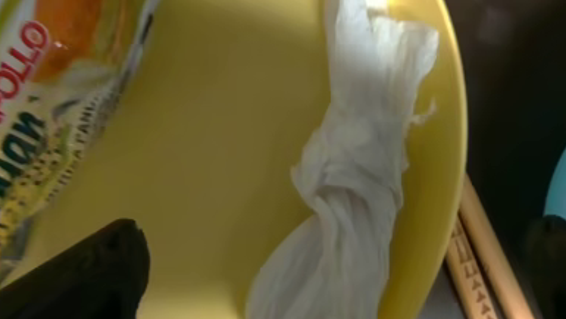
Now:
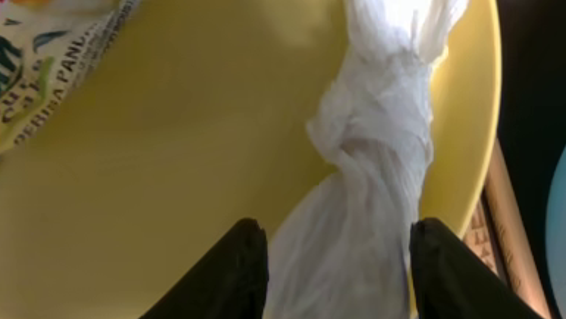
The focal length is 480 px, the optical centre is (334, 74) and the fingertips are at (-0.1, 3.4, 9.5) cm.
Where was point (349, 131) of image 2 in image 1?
[324, 179]
